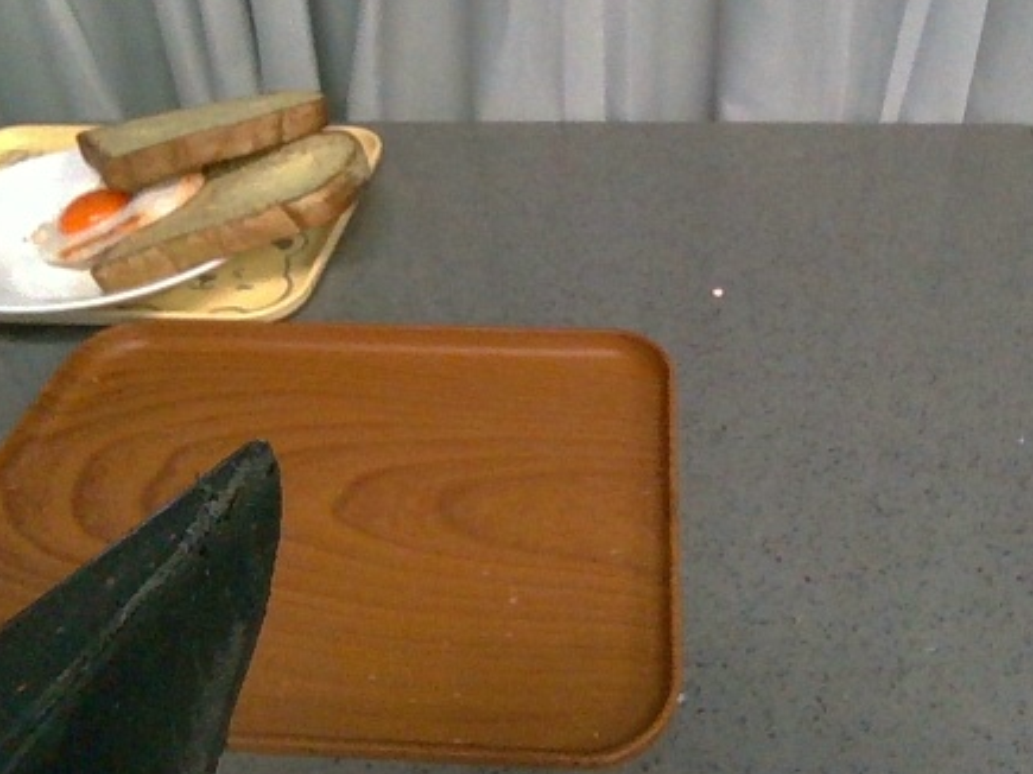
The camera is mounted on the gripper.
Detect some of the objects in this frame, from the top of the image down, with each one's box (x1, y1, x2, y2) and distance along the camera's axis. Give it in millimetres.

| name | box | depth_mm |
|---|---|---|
| toasted bread slice | [78, 93, 328, 192] | 527 |
| toasted bread slice | [90, 131, 370, 292] | 543 |
| fried egg | [31, 173, 204, 268] | 549 |

